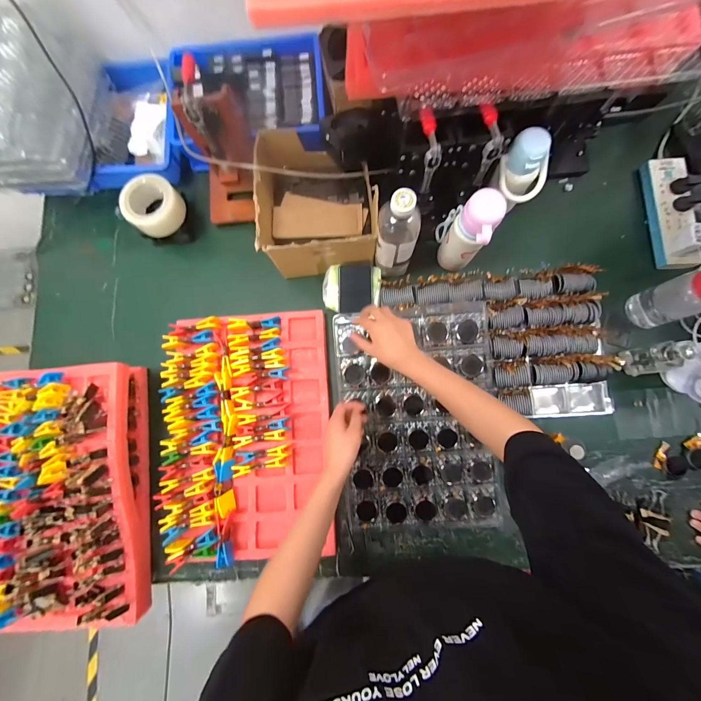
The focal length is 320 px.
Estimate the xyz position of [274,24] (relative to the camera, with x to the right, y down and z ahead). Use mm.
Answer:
(-90, -385, 377)

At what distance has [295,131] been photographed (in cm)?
67.7

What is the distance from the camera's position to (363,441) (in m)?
0.65

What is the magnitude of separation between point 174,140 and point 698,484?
1.33m

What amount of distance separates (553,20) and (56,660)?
2599 mm

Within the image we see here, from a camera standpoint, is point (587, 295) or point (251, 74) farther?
point (251, 74)

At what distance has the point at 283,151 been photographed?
2.249 feet

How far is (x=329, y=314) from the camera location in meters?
0.73

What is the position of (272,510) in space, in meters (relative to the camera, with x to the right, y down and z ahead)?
(-0.161, 0.331, 0.661)

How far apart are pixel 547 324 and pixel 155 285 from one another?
886 millimetres

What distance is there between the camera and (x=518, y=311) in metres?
0.66

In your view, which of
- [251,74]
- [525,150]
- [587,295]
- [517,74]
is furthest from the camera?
[251,74]

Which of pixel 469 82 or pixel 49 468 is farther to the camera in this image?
pixel 49 468

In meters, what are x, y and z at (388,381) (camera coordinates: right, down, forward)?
(0.077, 0.063, 0.650)

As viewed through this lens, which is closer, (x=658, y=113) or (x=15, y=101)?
(x=15, y=101)

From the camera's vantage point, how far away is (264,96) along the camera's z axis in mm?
729

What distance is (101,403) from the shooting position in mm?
616

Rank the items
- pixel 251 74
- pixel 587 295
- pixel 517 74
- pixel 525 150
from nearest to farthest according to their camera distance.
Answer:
pixel 517 74 < pixel 525 150 < pixel 587 295 < pixel 251 74

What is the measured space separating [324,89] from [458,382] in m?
0.71

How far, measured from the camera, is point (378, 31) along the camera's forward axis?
17.97 inches

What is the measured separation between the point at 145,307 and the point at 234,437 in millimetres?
398

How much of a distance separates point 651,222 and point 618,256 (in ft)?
0.31

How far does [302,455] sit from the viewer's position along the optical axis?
0.69 m
